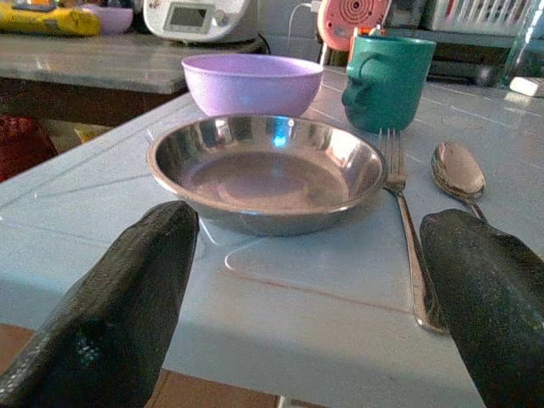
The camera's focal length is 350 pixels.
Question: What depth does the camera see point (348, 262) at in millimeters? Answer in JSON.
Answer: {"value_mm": 185}

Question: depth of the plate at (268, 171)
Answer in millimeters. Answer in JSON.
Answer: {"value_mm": 268}

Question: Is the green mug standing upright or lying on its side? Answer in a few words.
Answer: Standing upright

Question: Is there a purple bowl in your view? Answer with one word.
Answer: Yes

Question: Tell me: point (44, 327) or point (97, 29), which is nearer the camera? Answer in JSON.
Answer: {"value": "point (44, 327)"}

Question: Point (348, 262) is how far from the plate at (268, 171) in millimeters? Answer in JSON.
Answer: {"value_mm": 110}

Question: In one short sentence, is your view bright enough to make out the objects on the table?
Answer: Yes, the scene is lit well enough to make out the objects on the table.

